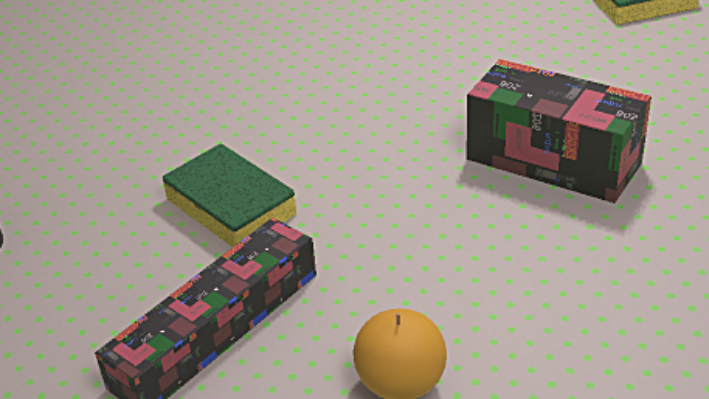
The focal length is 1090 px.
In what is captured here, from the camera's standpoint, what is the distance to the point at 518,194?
972 mm

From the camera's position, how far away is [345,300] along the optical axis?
88.0cm

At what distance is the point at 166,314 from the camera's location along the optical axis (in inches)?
32.18

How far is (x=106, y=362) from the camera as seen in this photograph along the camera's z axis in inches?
30.94

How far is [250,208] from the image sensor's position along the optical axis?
3.066 ft

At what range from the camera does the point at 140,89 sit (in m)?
1.146

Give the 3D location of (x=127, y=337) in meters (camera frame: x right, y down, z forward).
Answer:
(-0.168, 0.103, 0.800)

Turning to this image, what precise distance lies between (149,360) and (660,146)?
0.512m

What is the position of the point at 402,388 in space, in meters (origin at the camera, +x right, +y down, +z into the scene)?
(0.034, 0.132, 0.762)

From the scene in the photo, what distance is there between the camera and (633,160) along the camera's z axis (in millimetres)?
966

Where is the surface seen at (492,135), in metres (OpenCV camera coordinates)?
(0.122, -0.056, 0.983)

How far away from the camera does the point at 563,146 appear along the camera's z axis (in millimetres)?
948

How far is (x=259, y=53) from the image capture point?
1.187 m
